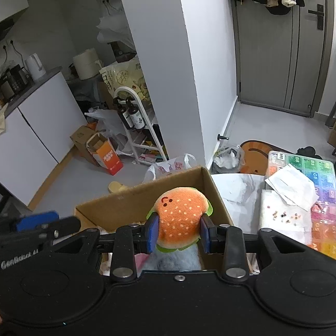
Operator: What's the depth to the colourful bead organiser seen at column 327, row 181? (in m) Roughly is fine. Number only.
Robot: 0.23
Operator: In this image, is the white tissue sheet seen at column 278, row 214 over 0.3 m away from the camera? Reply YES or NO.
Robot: NO.
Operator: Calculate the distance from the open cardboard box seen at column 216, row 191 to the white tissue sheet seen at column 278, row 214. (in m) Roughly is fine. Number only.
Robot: 0.09
